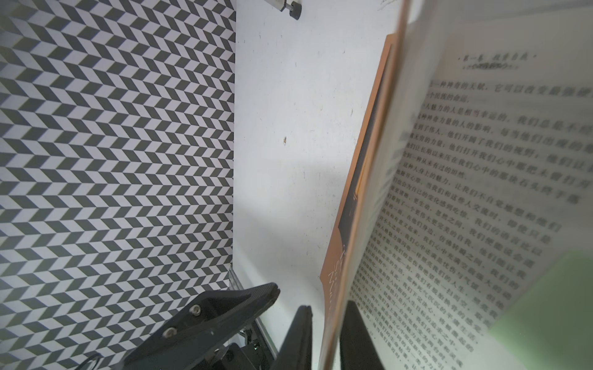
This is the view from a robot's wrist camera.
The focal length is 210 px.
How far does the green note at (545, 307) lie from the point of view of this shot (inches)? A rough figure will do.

about 4 in

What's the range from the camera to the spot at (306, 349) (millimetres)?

about 68 mm

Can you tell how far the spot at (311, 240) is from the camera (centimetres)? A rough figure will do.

about 25 cm

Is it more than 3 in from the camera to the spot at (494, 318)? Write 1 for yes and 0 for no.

1

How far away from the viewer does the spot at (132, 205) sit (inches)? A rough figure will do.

about 20 in

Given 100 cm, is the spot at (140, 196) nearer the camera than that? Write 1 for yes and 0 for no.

1

